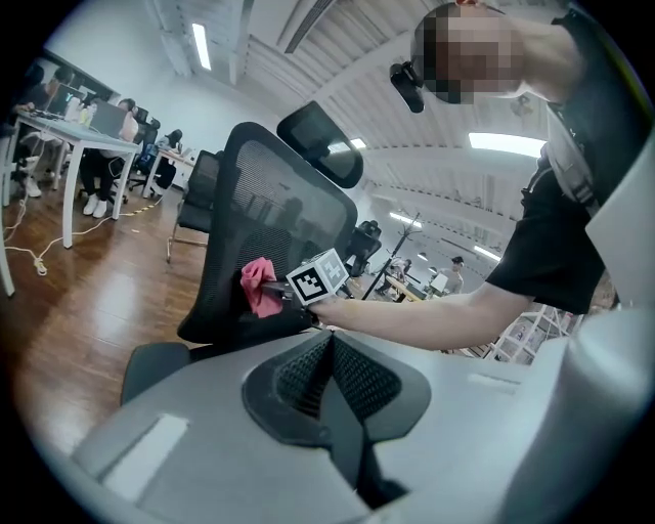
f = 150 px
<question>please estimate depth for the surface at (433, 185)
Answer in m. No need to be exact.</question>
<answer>Approx. 2.97 m</answer>
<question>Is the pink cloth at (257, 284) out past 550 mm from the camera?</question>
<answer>No</answer>
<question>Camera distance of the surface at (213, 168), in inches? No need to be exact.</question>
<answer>Approx. 44 in</answer>
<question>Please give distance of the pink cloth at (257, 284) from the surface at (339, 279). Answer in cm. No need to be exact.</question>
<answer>Approx. 19 cm</answer>
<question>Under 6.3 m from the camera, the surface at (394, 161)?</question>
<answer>Yes</answer>
